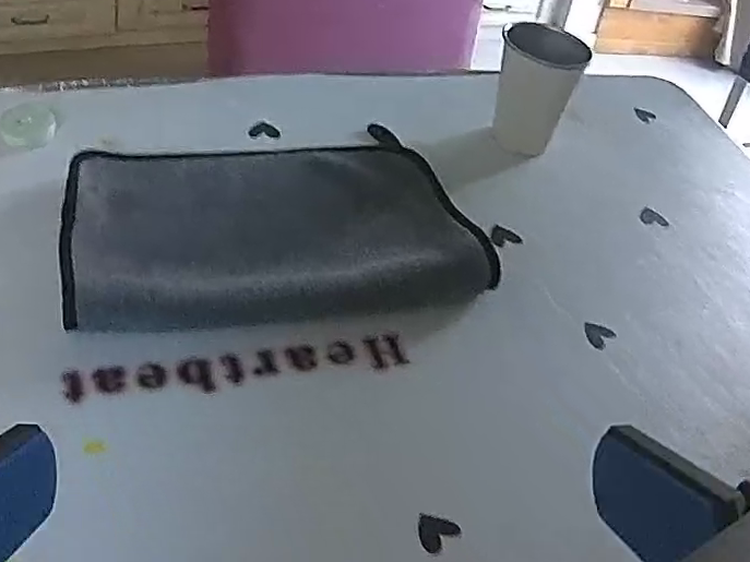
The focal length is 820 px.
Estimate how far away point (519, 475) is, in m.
0.47
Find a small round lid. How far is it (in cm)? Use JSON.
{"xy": [27, 124], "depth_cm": 65.9}
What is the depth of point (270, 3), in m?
1.98
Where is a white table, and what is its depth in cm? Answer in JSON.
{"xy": [216, 429], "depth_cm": 46.4}
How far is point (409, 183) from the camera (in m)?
0.65
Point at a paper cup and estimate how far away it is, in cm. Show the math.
Location: (533, 92)
Endpoints: (499, 72), (566, 106)
Size in the image = sqrt((566 - 499)^2 + (106 - 72)^2) = 75 px
Physical size ≈ 6.7 cm
Depth = focal length * physical size / size in the image = 820 * 6.7 / 75 = 73.3 cm
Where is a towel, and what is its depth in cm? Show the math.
Location: (266, 237)
Endpoints: (59, 249), (463, 213)
Size in the image = sqrt((463 - 59)^2 + (249 - 213)^2) = 406 px
Physical size ≈ 29.6 cm
Depth = focal length * physical size / size in the image = 820 * 29.6 / 406 = 59.8 cm
